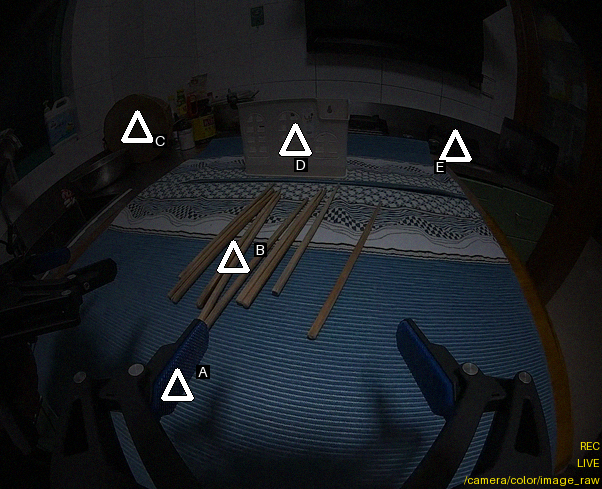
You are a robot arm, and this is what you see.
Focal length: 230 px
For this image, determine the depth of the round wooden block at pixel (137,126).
Looks like 62.7 cm.

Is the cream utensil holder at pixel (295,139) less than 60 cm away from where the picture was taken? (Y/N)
Y

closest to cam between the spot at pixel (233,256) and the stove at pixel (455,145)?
Going with the spot at pixel (233,256).

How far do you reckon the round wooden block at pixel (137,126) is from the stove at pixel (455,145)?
Close to 128.5 cm.

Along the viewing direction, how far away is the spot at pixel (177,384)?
7.2 cm or so.

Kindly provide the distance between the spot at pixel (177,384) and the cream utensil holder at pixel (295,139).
It's about 37.8 cm.

